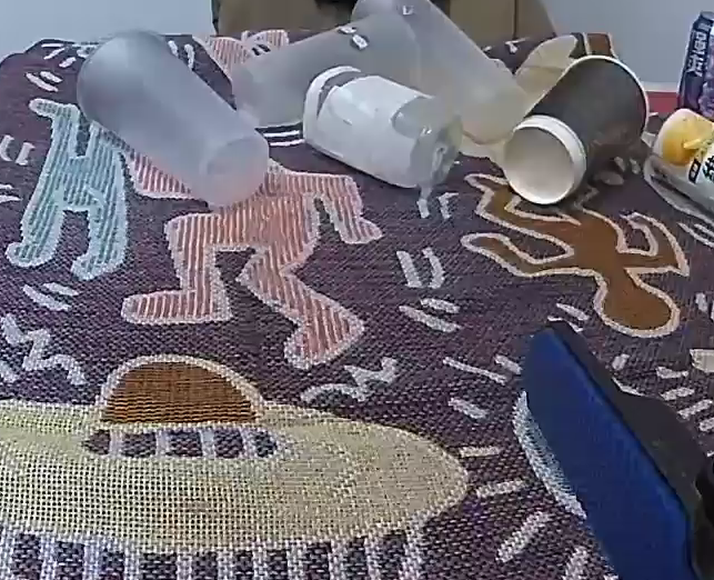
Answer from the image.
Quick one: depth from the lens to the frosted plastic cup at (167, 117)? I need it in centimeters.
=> approximately 43.5 centimeters
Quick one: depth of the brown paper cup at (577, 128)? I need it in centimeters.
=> approximately 46.2 centimeters
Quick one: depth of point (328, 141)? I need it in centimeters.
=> approximately 49.3 centimeters
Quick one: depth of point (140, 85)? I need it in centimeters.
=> approximately 44.6 centimeters
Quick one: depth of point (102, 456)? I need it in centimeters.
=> approximately 26.4 centimeters
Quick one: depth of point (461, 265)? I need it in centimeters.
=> approximately 42.1 centimeters
